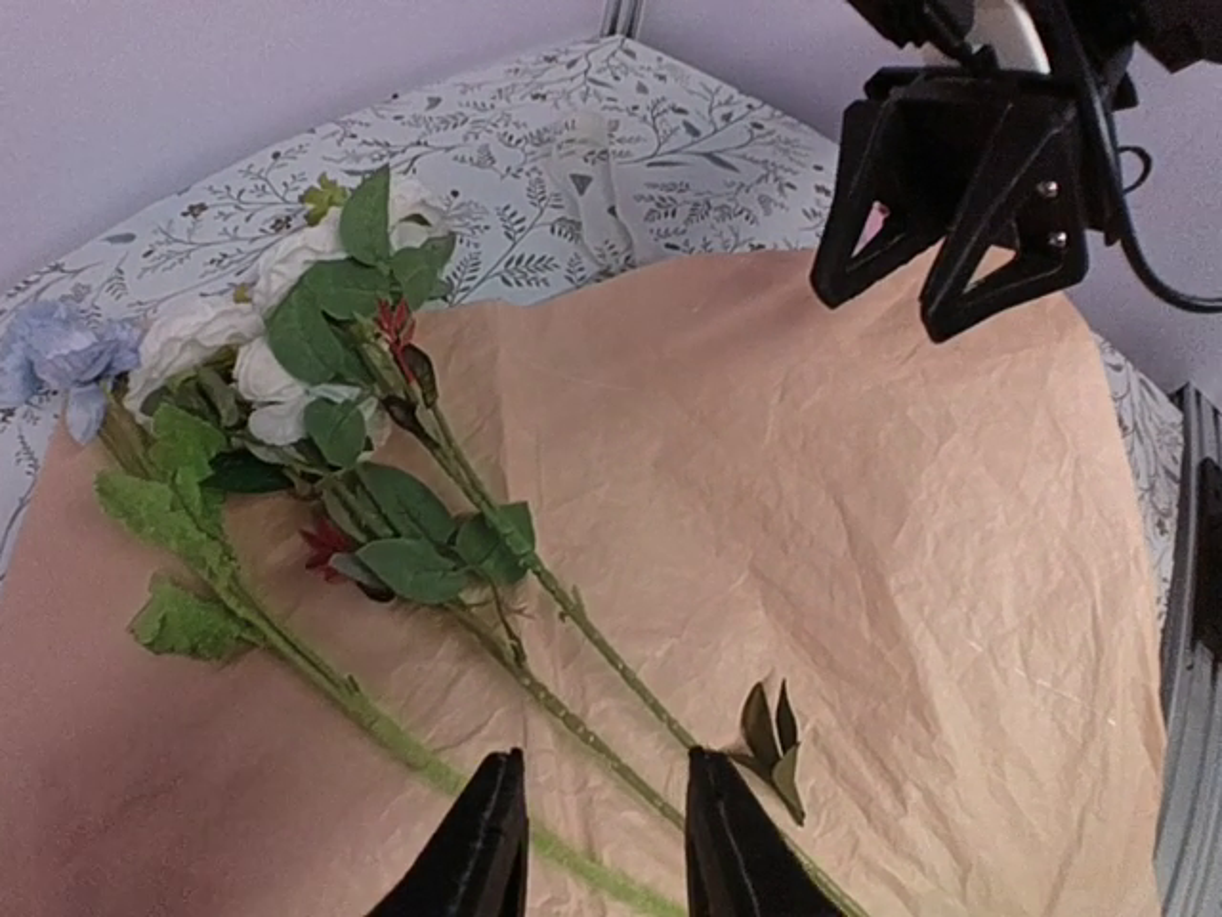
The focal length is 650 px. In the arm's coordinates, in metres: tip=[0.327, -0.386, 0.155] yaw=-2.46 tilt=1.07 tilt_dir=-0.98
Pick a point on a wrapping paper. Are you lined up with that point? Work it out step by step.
Wrapping paper: pixel (778, 488)
Going straight down, the gripper lands at: (540, 820)
Error right in the picture: about 0.093 m
Error up in the picture: about 0.132 m
Picture right, in the arm's axes = (cos(yaw), sin(yaw)) = (cos(-2.46), sin(-2.46)) = (-0.777, -0.630)
Picture up, in the arm's axes = (-sin(yaw), cos(yaw)) = (0.630, -0.777)
Move = error right * picture right + error up * picture up = 0.093 * (-0.777, -0.630) + 0.132 * (0.630, -0.777) = (0.011, -0.161) m
Target = tip + move = (0.327, -0.386) + (0.011, -0.161) = (0.338, -0.547) m
Distance to move = sqrt(0.011^2 + (-0.161)^2) = 0.161 m
Lined up (within 0.02 m)? 0.161 >= 0.02, so no
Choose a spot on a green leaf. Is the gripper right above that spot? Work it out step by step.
Green leaf: pixel (367, 211)
Going straight down, the gripper lands at: (540, 820)
Error right in the picture: about -0.102 m
Error up in the picture: about 0.240 m
Picture right, in the arm's axes = (cos(yaw), sin(yaw)) = (cos(-2.46), sin(-2.46)) = (-0.777, -0.630)
Picture up, in the arm's axes = (-sin(yaw), cos(yaw)) = (0.630, -0.777)
Move = error right * picture right + error up * picture up = -0.102 * (-0.777, -0.630) + 0.240 * (0.630, -0.777) = (0.230, -0.122) m
Target = tip + move = (0.327, -0.386) + (0.230, -0.122) = (0.557, -0.508) m
Distance to move = sqrt(0.230^2 + (-0.122)^2) = 0.260 m
Lined up (within 0.02 m)? 0.260 >= 0.02, so no
